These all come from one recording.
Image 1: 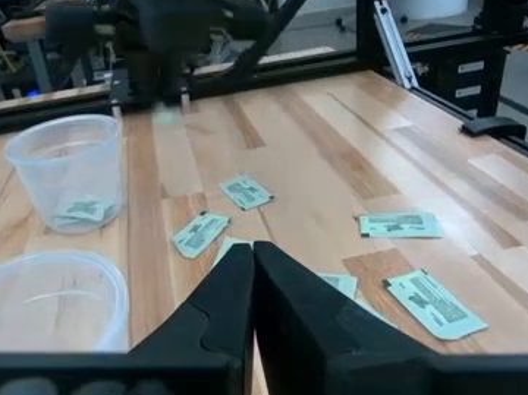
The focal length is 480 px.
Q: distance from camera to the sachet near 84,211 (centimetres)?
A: 42.4
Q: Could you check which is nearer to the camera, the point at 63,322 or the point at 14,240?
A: point at 63,322
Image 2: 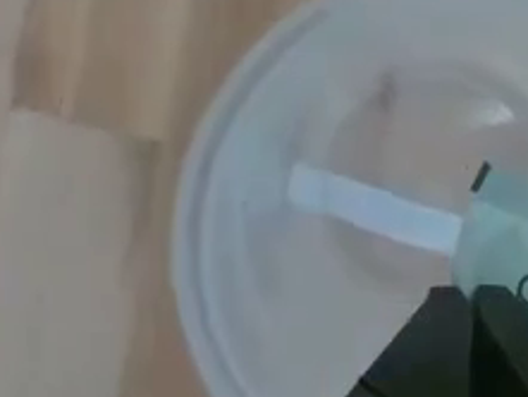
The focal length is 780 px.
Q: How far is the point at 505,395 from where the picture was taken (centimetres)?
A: 8.0
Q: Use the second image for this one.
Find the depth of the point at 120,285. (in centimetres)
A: 23.6
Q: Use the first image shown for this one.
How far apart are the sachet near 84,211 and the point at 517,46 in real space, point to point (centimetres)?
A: 77.8
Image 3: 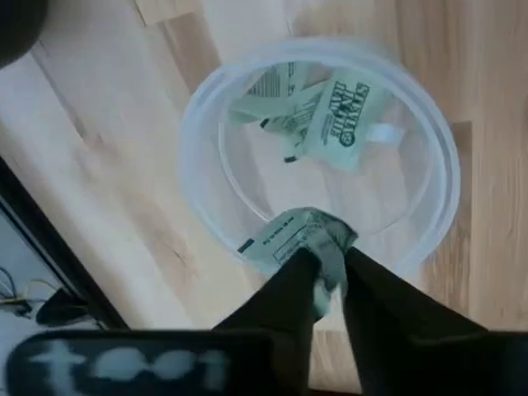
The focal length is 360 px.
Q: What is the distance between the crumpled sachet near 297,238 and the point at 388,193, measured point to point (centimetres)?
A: 13.4
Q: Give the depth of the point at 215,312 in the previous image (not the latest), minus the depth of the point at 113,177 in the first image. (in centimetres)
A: -29.0
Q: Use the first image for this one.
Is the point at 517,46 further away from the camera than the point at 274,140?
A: yes
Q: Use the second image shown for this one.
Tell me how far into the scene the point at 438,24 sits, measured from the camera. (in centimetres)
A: 14.2
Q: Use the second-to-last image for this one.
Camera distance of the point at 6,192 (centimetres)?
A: 23.6
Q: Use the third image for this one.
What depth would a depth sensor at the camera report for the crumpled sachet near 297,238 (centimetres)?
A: 10.9
